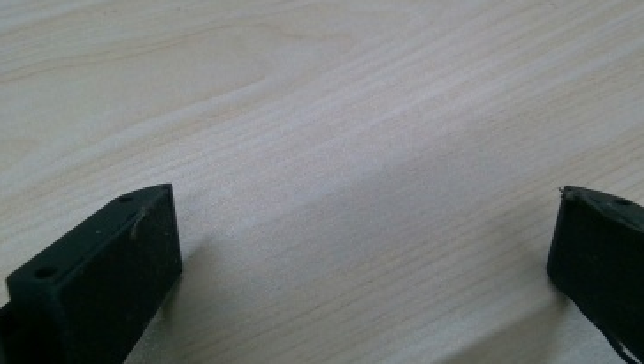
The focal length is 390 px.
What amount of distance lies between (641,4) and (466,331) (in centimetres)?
13.9

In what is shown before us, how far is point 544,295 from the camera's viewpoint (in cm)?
9.7

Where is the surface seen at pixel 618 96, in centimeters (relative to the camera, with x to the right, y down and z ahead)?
(9.6, -2.8, 12.2)

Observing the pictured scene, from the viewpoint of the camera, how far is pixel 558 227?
0.083m

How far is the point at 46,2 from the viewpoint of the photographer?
14.4cm

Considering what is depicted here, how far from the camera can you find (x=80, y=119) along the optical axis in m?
0.123

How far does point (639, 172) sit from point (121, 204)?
138 mm

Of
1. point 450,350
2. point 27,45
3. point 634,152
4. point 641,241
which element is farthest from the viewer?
point 27,45

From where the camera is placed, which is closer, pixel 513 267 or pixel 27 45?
pixel 513 267

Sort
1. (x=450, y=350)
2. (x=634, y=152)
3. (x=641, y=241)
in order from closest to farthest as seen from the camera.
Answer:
1. (x=641, y=241)
2. (x=450, y=350)
3. (x=634, y=152)

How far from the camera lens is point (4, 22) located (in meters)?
0.141

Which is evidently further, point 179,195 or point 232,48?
point 232,48

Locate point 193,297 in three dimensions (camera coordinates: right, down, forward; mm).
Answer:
(-33, 30, 99)

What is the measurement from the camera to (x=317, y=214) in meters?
0.108

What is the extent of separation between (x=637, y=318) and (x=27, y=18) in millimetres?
199

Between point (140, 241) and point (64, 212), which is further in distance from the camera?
point (64, 212)

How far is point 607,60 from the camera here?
0.420 ft

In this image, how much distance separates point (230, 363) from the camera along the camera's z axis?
0.093 m

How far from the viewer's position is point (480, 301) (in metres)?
0.097

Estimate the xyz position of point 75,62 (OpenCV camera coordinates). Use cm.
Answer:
(-8.5, -4.1, 13.2)

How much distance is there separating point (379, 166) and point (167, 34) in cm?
9.0

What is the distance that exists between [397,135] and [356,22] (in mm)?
49
